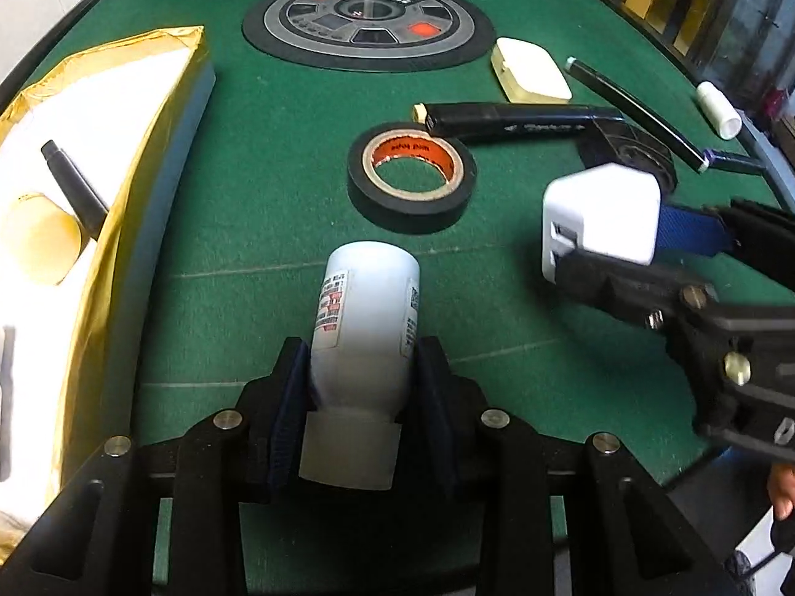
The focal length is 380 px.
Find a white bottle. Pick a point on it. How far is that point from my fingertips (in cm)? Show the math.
Where the fingertips would meet: at (359, 347), depth ≈ 13.1 cm
White bottle: at (365, 319), depth ≈ 10.6 cm
Forward = object depth - fingertip depth = 10.6 - 13.1 = -2.5 cm
Right of the fingertips ≈ 0.2 cm
Down from the fingertips ≈ -1.5 cm
Distance = sqrt(forward^2 + right^2 + down^2) = sqrt((-2.5)^2 + 0.2^2 + (-1.5)^2) = 2.9 cm
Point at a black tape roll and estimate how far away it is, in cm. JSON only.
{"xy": [412, 175], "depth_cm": 18.8}
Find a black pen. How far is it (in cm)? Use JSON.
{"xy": [71, 184], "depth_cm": 16.6}
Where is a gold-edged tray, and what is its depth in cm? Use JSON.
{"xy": [158, 139], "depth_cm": 14.5}
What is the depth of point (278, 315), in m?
0.15
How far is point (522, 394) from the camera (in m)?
0.13
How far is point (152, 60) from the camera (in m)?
0.21
